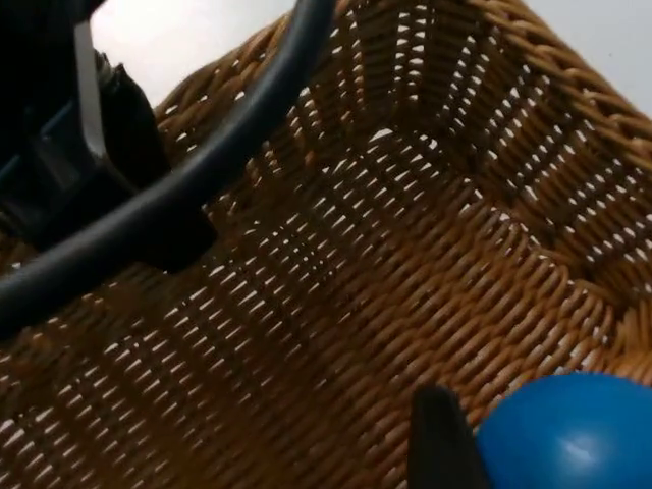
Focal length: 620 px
From where the picture was taken, the spot at pixel 424,274 is about 28.0 cm away.
Seen from the camera, the spot at pixel 127,434 lies at a depth of 26.2 cm.
For the spot at pixel 637,83 versus the spot at pixel 417,229, the deeper object is the spot at pixel 637,83.
The photo places the spot at pixel 424,50 at a depth of 26.6 cm.
The depth of the spot at pixel 316,430 is 26.0 cm.
The spot at pixel 316,430 lies at a distance from the spot at pixel 424,50 of about 16.7 cm.
